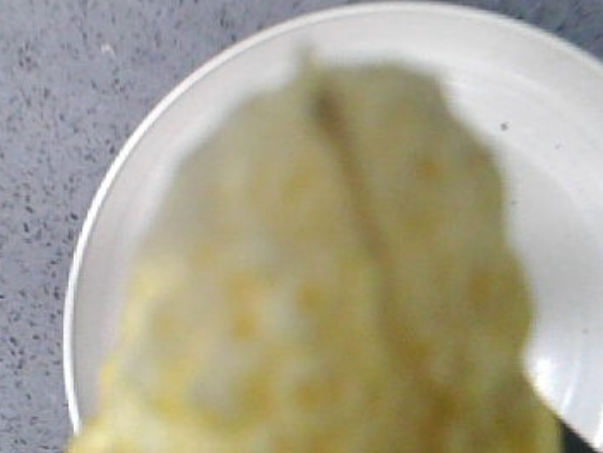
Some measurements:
What is the depth value of the point at 516,301?
~80 millimetres
Depth reading at the point at 136,383?
~69 millimetres
What is the distance between the camera and the point at 417,213?
~75 millimetres
Find out if the point at 597,302 is farther than 110 millimetres from the camera
Write 1 for yes and 0 for no.
1
How much further away from here is the point at 213,59 than the point at 98,450?
~214 millimetres
